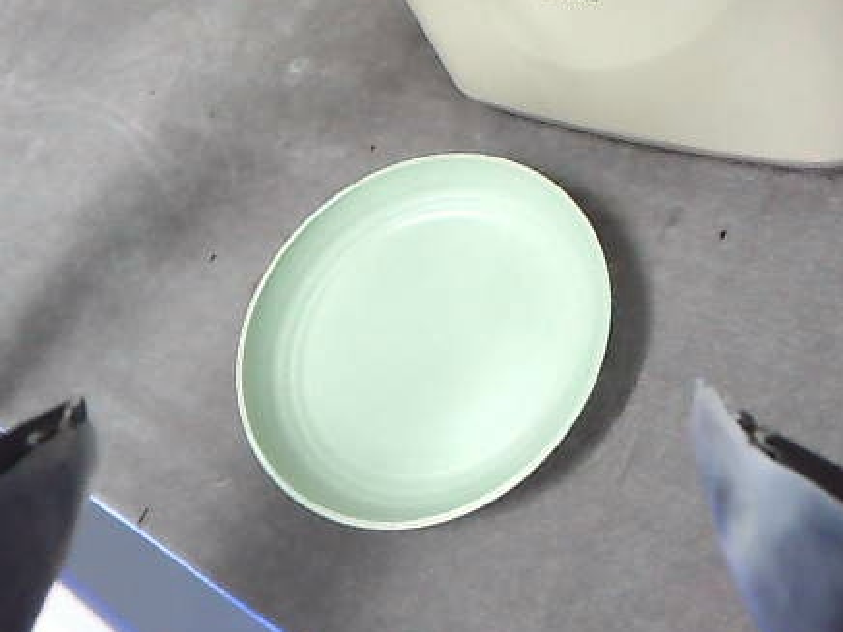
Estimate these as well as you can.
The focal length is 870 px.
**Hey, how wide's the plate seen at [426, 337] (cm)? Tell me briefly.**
Width-wise, the plate seen at [426, 337] comes in at 19.7 cm.

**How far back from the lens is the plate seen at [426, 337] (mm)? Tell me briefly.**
The plate seen at [426, 337] lies at roughly 441 mm from the camera.

